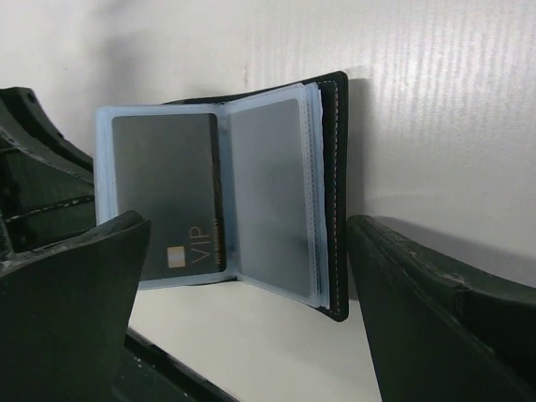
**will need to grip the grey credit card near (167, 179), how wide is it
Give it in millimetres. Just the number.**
48

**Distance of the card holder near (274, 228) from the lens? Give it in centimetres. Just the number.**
16.1

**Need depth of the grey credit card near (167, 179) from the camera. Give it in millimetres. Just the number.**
174

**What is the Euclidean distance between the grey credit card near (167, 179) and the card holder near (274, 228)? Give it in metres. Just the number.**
0.056

